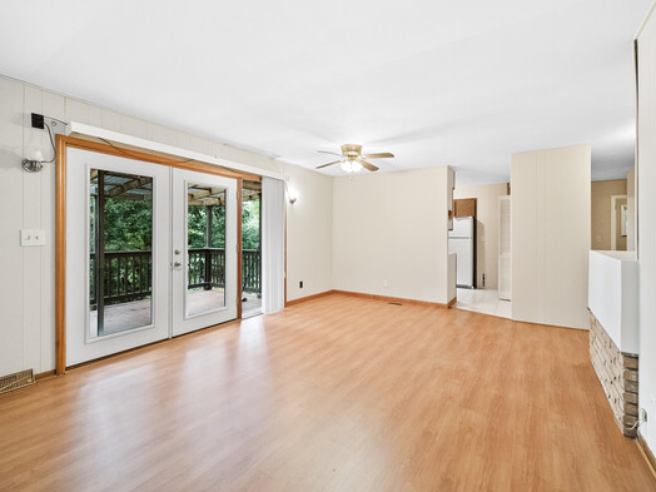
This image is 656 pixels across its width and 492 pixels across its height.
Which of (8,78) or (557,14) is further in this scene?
(8,78)

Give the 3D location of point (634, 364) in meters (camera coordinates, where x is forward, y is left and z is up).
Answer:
(1.79, -1.98, -0.76)

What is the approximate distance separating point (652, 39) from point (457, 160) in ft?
10.9

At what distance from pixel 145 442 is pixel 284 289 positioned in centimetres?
343

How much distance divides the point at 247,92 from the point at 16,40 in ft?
4.93

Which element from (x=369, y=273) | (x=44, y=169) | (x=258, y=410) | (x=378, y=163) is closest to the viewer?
(x=258, y=410)

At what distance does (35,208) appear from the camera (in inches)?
112

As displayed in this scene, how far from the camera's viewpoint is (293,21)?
1.78 metres

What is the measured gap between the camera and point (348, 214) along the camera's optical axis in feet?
20.9

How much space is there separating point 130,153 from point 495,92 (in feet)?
12.4

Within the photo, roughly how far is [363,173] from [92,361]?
4.98 meters

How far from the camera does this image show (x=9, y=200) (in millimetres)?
2694

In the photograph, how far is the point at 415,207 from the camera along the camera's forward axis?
5563mm

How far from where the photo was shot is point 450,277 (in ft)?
17.5

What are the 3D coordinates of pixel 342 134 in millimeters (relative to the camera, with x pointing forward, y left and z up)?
(3756, -207, 1442)

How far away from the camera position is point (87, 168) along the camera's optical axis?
122 inches

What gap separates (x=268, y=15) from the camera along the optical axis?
68.6 inches

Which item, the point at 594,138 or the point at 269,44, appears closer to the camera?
the point at 269,44

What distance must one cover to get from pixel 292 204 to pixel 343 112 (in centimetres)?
266

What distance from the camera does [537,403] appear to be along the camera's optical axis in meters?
2.22

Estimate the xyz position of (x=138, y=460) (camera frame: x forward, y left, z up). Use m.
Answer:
(1.82, 1.08, -1.23)

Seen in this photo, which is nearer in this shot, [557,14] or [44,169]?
[557,14]

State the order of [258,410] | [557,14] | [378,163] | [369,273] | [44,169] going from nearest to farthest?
[557,14]
[258,410]
[44,169]
[378,163]
[369,273]
